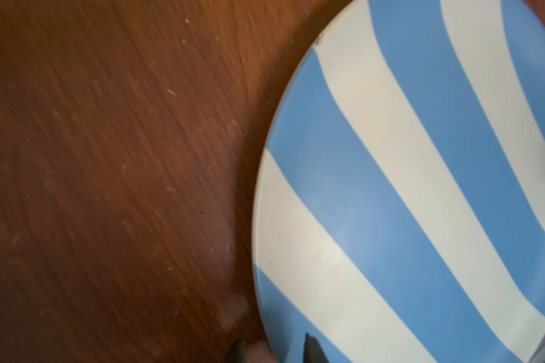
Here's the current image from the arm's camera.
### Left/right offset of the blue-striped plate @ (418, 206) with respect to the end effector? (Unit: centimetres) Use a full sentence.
Lining my fingers up with the blue-striped plate takes a sideways move of 6.6 cm to the right.

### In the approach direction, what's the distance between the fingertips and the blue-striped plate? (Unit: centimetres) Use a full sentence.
Depth-wise, along the approach, the blue-striped plate lies in front of the fingers by 4.9 cm.

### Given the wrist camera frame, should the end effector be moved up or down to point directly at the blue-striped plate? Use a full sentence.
Pointing the TCP at the blue-striped plate means moving it in the image up.

